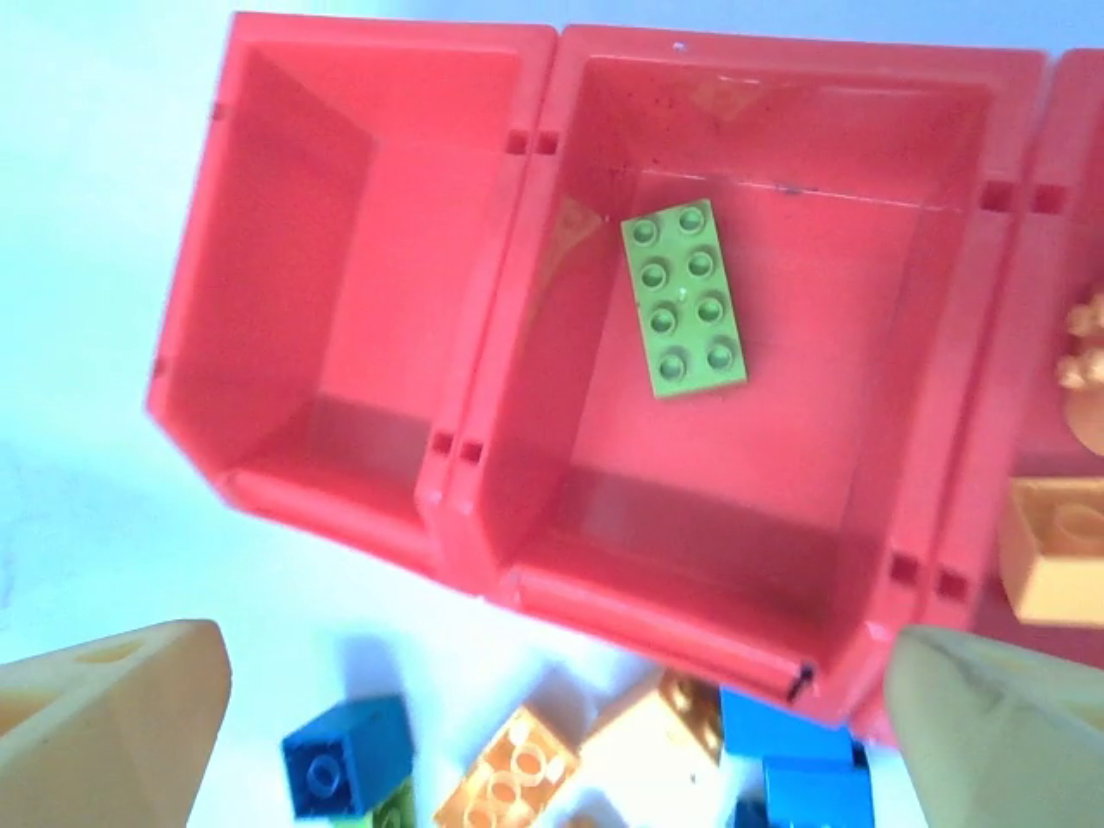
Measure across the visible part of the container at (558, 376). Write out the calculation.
Physical size ≈ 29.8 cm
Edge pixels: (158, 358), (1068, 401)
Apparent size = √((1068 − 158)² + (401 − 358)²) = 911 px
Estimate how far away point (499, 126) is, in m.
0.25
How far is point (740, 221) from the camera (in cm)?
24.4
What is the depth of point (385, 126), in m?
0.28
